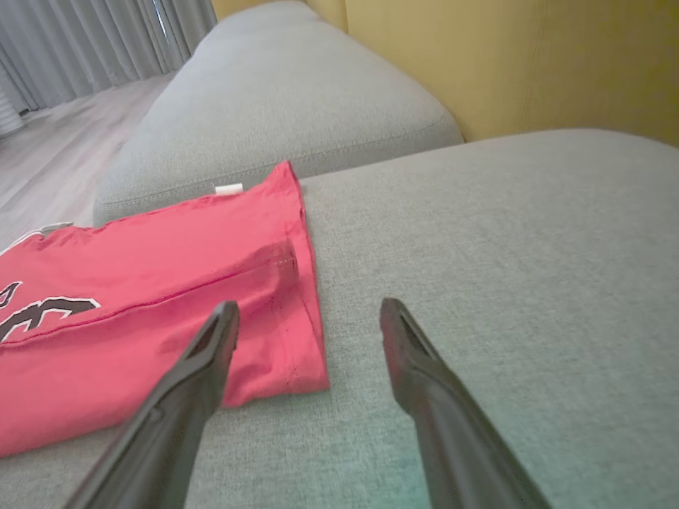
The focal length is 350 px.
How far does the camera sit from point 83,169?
5.053 ft

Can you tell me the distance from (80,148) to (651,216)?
2.332 m

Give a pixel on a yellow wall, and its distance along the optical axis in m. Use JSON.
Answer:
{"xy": [557, 56], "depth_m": 0.414}

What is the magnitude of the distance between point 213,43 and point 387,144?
1.143m

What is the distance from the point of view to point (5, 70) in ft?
8.922

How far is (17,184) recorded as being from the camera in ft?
5.117

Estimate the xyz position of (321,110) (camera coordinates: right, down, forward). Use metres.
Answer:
(-0.027, -0.204, 0.511)

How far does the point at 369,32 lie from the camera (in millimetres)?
1000

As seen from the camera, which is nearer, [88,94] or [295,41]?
[295,41]

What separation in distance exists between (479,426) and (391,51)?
90.7 cm

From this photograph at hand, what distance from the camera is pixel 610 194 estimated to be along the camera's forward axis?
25.4 cm

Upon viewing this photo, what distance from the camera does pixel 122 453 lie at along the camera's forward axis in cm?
5.4

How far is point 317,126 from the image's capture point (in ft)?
1.600

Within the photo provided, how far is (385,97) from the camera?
1.757ft

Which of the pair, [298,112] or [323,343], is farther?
[298,112]

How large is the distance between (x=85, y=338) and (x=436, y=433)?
0.638 ft

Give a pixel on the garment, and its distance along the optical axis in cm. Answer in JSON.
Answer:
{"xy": [98, 332], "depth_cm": 17.8}

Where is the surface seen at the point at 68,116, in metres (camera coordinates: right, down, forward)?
(-2.037, -1.048, 2.471)
